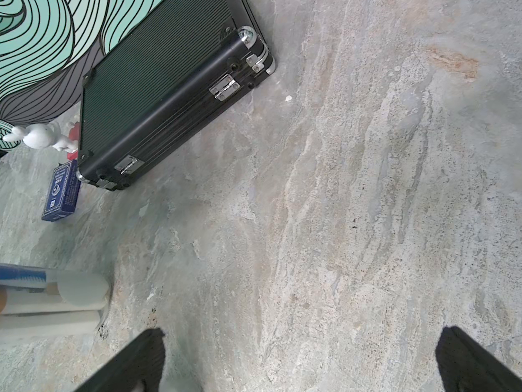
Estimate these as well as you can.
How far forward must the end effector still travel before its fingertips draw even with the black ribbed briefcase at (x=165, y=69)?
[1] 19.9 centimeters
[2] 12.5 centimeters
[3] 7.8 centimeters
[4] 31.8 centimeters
4
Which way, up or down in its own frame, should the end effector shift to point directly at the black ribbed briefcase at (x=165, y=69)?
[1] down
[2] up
2
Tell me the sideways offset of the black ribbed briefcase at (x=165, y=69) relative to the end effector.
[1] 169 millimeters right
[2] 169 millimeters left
2
